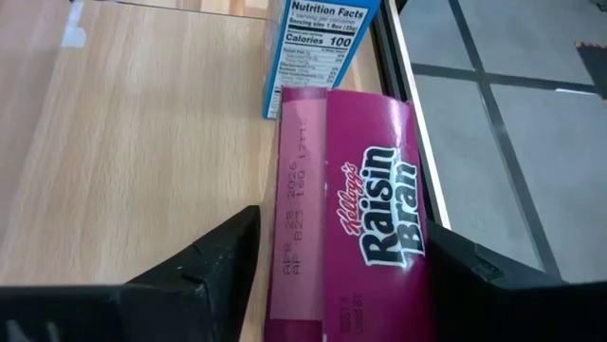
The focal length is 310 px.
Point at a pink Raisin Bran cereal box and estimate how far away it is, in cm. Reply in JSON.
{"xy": [376, 276], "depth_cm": 7.1}
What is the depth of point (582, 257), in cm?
130.4
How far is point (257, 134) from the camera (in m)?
0.218
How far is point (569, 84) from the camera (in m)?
1.753
